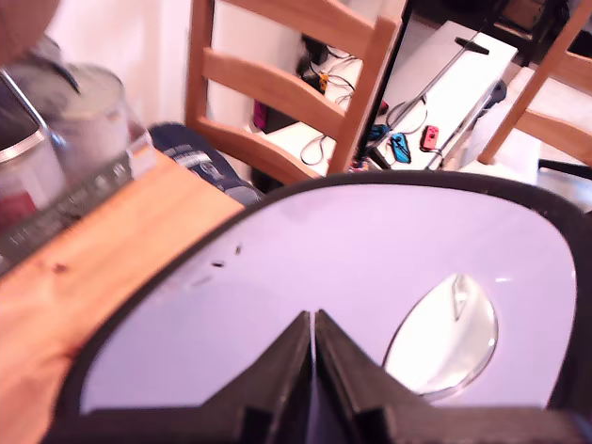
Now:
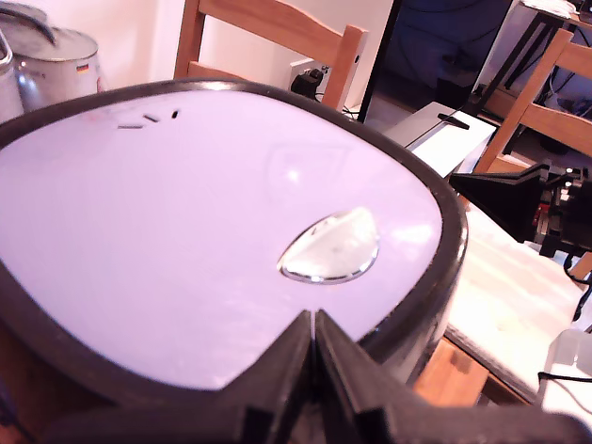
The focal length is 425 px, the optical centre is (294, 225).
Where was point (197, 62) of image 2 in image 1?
[210, 49]
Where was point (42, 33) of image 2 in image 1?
[63, 78]
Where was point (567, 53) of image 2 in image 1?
out of view
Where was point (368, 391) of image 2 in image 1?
on the gripper
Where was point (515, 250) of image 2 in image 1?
hidden
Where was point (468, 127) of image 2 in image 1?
[487, 52]
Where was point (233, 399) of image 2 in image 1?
on the gripper
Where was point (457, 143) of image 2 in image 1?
[479, 74]
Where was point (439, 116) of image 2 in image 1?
[457, 41]
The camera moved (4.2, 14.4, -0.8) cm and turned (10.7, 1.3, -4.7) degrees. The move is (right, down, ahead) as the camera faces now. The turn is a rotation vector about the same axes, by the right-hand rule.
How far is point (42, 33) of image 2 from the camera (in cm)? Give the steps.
Match in image 1: (63, 78)
Lens distortion: small
Without the rotation = (63, 78) rotated by (-10.7, -1.3, 4.7) degrees = (71, 143)
Parallax in y = 143 - 33 = 110 px
Pixels from centre = 143 - 225 = -82 px
Depth = (focal length * move down - pixels from centre * move ahead) / parallax = (425 * 14.4 - (-82) * (-0.8)) / 110 = (6120 - 65.6) / 110 = 6054.4 / 110 = 55.0 cm
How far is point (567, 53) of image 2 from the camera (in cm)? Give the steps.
Match in image 1: out of view, so can't triangulate
Depth: about 92.5 cm
